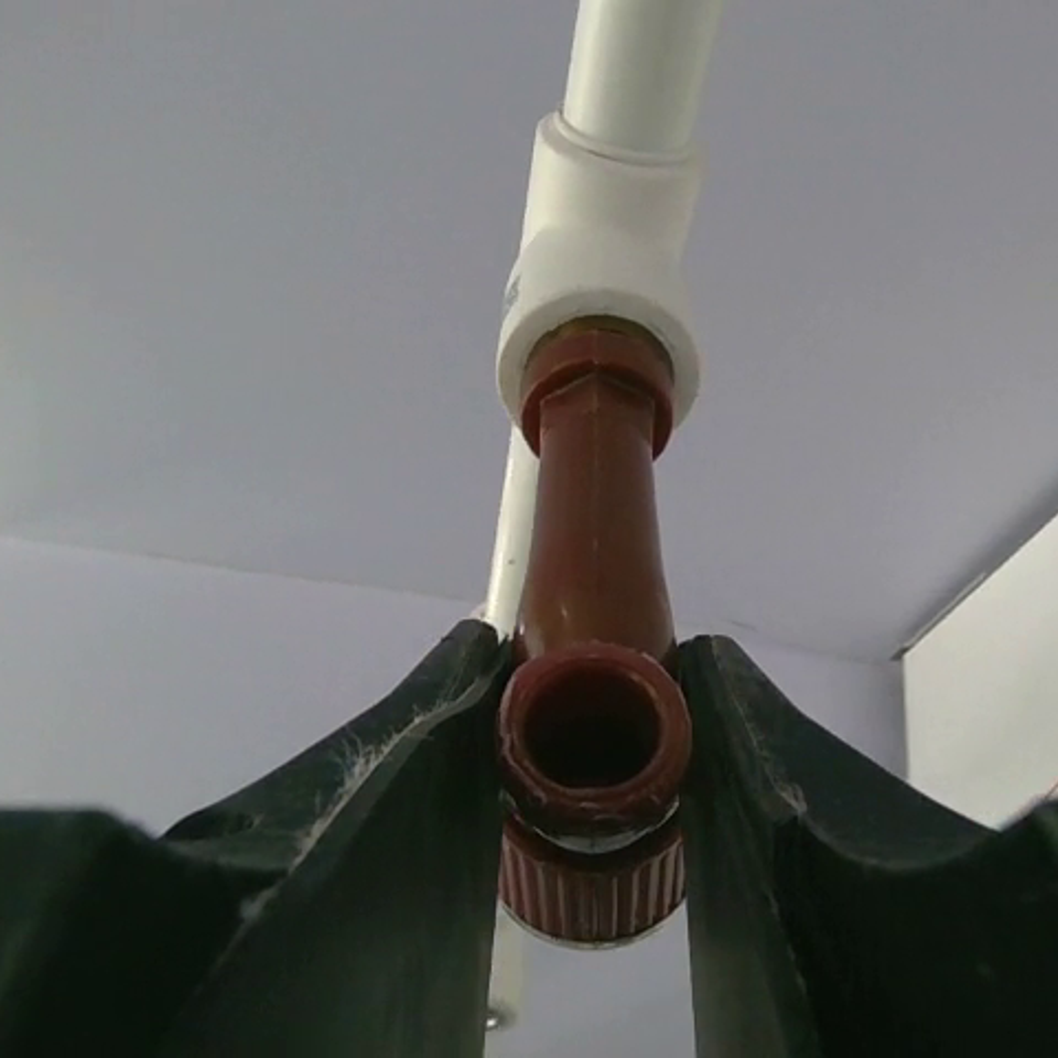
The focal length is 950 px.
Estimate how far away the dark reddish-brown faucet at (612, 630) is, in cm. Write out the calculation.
Real size ≈ 2.0 cm
Endpoints: (518, 633), (672, 629)
Size in pixels = √((672 - 518)² + (633 - 629)²) = 154 px
Depth = focal length · real size / size in pixels = 950 · 2.0 / 154 = 12.3 cm
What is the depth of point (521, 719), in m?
0.111
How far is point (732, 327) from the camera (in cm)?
61.2
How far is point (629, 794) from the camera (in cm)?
10.4
